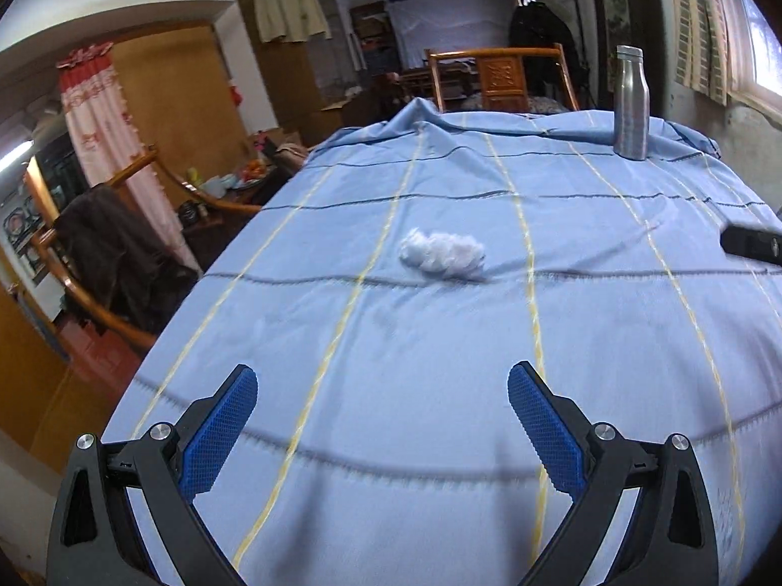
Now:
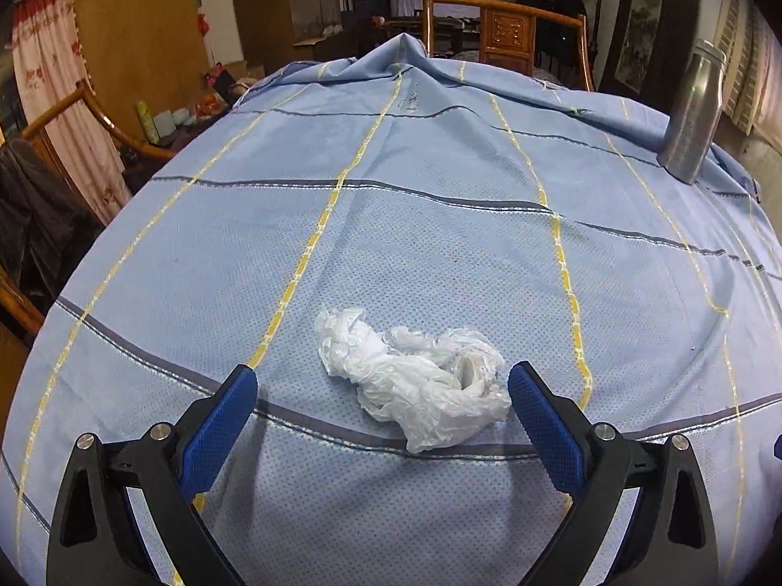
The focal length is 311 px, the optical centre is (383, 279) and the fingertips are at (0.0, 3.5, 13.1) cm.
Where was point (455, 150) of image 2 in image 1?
[460, 173]
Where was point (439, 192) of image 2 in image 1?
[451, 194]
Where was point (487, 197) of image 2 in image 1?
[478, 193]
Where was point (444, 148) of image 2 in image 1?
[454, 173]
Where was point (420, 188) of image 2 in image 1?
[440, 195]
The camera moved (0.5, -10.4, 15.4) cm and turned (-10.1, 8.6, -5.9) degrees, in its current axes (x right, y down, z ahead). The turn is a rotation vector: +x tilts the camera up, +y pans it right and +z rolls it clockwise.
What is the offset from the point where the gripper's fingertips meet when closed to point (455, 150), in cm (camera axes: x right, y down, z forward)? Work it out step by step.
Same point in image 1: (460, 173)
Lens distortion: too large to triangulate
Depth by eye ≈ 25.6 cm
Right of the camera ≈ 6.5 cm
Down from the camera ≈ -11.6 cm
Offset = (right, down, depth) - fingertips = (6.5, -11.6, 25.6) - (0.0, 3.5, 13.1) = (6.5, -15.1, 12.5) cm
Would the fingertips close on that exact spot? no
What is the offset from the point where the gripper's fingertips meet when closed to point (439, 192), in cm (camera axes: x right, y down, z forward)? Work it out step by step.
Same point in image 1: (451, 194)
Lens distortion: small
With the camera's turn undone = (451, 194) rotated by (10.1, -8.6, 5.9) degrees = (418, 140)
Disparity in y = 140 - 192 = -52 px
Pixels from centre = 140 - 279 = -139 px
Depth = (focal length × move down - pixels from centre × move ahead) / disparity = (311 × (-10.4) - (-139) × 15.4) / (-52) = (-3234.4 - (-2140.6)) / (-52) = -1093.8 / (-52) = 21.0 cm
Right of the camera ≈ 4.0 cm
Down from the camera ≈ -6.1 cm
Offset = (right, down, depth) - fingertips = (4.0, -6.1, 21.0) - (0.0, 3.5, 13.1) = (4.0, -9.6, 7.9) cm
Would the fingertips close on that exact spot? no
